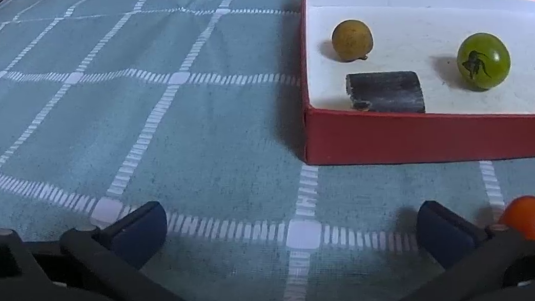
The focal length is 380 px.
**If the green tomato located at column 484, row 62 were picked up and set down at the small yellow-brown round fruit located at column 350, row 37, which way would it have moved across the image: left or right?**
left

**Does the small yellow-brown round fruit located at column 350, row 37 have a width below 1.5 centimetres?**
Nope.

